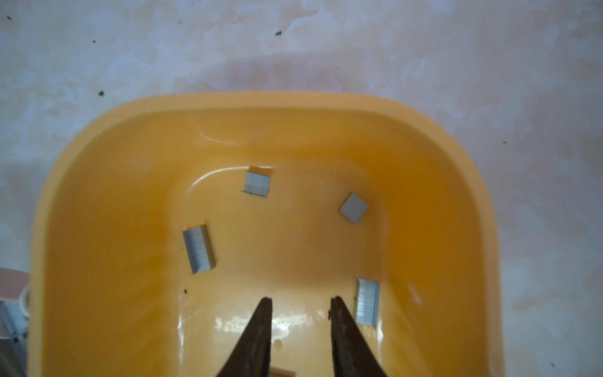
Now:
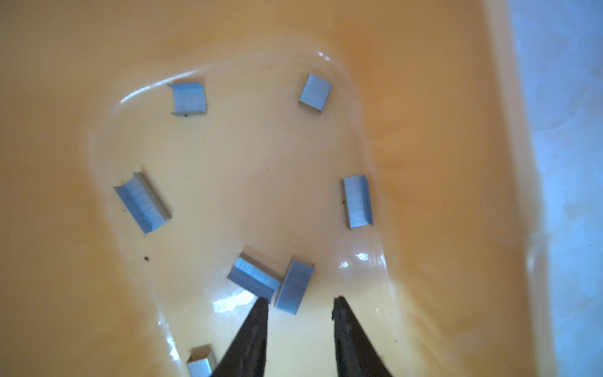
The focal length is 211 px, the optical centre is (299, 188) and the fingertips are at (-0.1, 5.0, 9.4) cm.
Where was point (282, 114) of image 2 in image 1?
[323, 216]
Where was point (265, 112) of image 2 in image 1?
[310, 211]
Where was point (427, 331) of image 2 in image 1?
out of view
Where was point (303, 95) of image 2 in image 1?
[343, 207]
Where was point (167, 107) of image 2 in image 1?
[239, 185]
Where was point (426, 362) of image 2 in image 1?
out of view
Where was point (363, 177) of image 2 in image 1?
[376, 284]
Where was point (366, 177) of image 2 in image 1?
[378, 284]
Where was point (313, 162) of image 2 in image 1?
[338, 259]
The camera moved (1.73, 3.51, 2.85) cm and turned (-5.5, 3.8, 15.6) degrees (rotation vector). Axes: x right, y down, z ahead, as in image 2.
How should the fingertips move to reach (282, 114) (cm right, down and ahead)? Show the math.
Match in image 1: (323, 216)
Lens distortion: small, but non-square pixels can throw off triangulation
Estimated depth ≈ 10.9 cm
Right of the camera ≈ -0.9 cm
Down from the camera ≈ -3.6 cm
From the fingertips = (right, down, depth) − fingertips = (-0.9, -3.6, 10.9) − (-0.1, 5.0, 9.4) = (-0.8, -8.6, 1.5) cm
Between the fingers? no
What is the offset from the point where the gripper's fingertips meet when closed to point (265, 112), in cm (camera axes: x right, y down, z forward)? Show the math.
Match in image 1: (310, 211)
Lens distortion: small, but non-square pixels can throw off triangulation
Estimated depth ≈ 10.9 cm
Right of the camera ≈ -1.8 cm
Down from the camera ≈ -3.7 cm
From the fingertips = (right, down, depth) − fingertips = (-1.8, -3.7, 10.9) − (-0.1, 5.0, 9.4) = (-1.7, -8.7, 1.5) cm
Between the fingers? no
